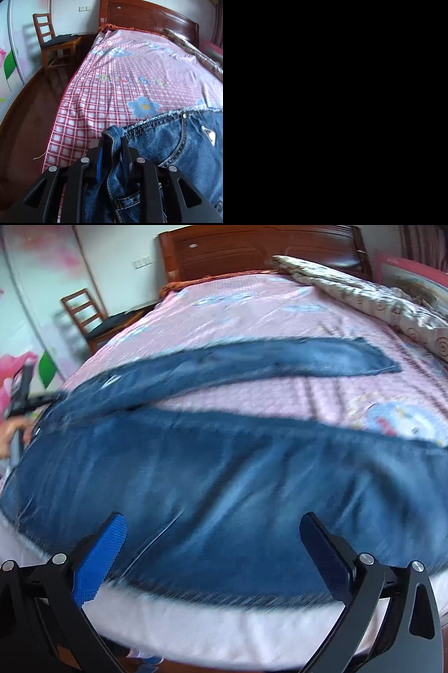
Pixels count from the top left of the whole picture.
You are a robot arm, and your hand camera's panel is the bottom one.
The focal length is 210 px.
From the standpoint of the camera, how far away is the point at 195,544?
0.163 meters

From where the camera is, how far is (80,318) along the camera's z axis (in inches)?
44.67

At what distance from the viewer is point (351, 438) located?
0.200 m

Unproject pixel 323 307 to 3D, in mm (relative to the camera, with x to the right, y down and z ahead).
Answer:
(349, -491, 561)

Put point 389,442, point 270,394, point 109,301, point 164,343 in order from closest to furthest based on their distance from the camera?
point 389,442 < point 270,394 < point 164,343 < point 109,301

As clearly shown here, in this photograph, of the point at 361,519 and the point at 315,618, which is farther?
the point at 361,519

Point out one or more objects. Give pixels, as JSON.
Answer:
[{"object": "patterned quilt", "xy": [403, 305]}]

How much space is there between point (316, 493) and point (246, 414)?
0.401 feet

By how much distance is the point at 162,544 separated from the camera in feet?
0.546

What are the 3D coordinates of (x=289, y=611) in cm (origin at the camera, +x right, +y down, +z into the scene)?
(5.2, 12.2, 12.1)

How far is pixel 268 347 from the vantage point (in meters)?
0.317

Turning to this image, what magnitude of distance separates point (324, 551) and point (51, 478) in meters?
0.331

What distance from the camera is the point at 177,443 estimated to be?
23.6cm

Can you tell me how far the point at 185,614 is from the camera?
131 millimetres

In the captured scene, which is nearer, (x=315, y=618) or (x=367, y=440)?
(x=315, y=618)

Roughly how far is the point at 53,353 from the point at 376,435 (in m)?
1.804

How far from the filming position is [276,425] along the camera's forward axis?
228 mm

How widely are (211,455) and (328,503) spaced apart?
0.122m
